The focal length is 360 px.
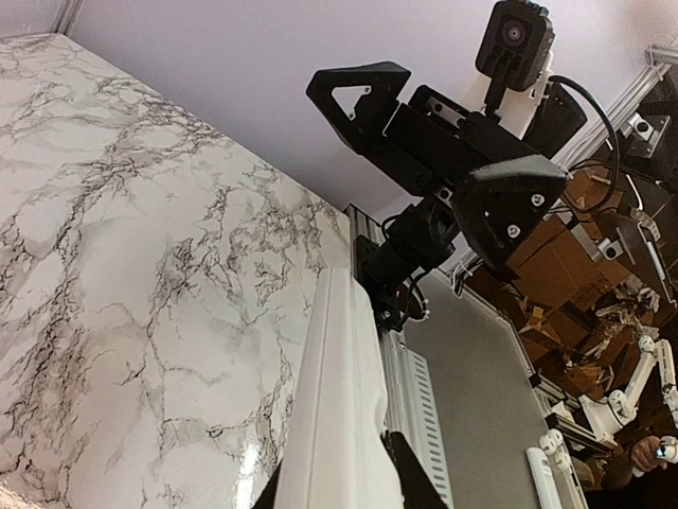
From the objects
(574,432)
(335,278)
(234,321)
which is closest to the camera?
(335,278)

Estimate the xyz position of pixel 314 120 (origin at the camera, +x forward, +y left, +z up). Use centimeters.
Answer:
(60.1, 5.6, 25.1)

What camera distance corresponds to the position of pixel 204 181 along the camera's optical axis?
43.6 centimetres

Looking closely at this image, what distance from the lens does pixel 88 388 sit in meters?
0.181

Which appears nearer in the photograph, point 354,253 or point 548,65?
point 548,65

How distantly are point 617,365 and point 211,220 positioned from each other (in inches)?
154.31

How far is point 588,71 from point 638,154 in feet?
0.720

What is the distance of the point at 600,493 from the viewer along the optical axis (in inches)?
31.10

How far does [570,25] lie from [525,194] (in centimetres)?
62.2

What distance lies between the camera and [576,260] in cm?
224.9

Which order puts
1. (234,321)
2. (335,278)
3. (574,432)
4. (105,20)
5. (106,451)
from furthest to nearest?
(574,432)
(105,20)
(234,321)
(106,451)
(335,278)

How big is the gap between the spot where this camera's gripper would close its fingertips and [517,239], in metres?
0.135

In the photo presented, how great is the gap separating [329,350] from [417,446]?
1.032 ft

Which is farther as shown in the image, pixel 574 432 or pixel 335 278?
pixel 574 432

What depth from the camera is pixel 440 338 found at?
21.71 inches

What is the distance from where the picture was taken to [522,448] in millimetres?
475

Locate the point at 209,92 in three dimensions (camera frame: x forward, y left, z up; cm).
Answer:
(56.6, 24.6, 30.5)

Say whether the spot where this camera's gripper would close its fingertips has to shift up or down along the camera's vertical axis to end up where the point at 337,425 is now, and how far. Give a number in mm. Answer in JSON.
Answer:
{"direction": "up", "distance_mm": 22}

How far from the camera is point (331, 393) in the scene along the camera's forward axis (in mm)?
72

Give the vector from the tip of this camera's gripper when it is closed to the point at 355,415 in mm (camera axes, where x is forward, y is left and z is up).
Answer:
(-27, -1, 23)

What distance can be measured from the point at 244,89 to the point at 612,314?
3289 mm

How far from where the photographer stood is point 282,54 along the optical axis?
536 millimetres

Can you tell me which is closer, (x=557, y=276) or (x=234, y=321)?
(x=234, y=321)

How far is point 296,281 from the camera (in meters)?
0.420

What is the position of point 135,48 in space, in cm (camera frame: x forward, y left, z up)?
(50.9, 39.6, 40.1)

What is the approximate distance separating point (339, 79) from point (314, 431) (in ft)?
0.551

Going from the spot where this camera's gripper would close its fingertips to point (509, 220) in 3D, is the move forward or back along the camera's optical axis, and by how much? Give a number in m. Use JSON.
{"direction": "forward", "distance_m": 0.078}
